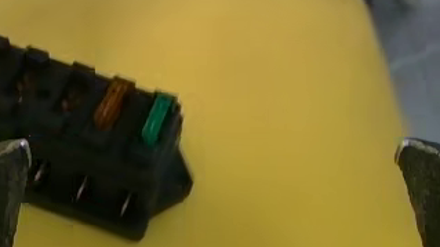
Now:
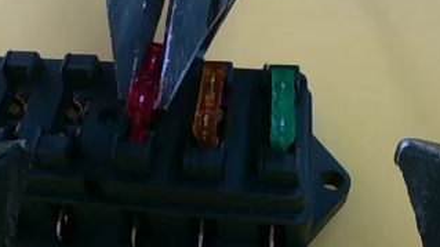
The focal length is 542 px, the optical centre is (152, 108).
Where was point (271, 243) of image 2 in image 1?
[125, 204]
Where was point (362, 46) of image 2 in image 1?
[237, 102]
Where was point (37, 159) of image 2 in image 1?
out of view
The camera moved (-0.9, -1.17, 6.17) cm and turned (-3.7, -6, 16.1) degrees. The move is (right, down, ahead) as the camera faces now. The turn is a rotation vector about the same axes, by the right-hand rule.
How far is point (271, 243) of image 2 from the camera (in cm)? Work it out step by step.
Match in image 1: (125, 204)
Lens distortion: small
Corrected for the turn = (125, 204) rotated by (3.7, 6, -16.1) degrees = (204, 165)
Shift in y = 165 - 243 = -78 px
Pixels from centre = 165 - 108 = 57 px
Depth = (focal length * move down - pixels from centre * move ahead) / shift = (542 * (-1.17) - 57 * 6.17) / (-78) = (-634.14 - 351.69) / (-78) = -985.83 / (-78) = 12.6 cm
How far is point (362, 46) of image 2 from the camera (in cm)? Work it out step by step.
Match in image 1: (237, 102)
Lens distortion: small
Corrected for the turn = (237, 102) rotated by (3.7, 6, -16.1) degrees = (286, 35)
Shift in x = 286 - 362 = -76 px
Pixels from centre = 286 - 152 = 134 px
Depth = (focal length * move right - pixels from centre * move ahead) / shift = (542 * (-0.9) - 134 * 6.17) / (-76) = (-487.8 - 826.78) / (-76) = -1314.58 / (-76) = 17.3 cm
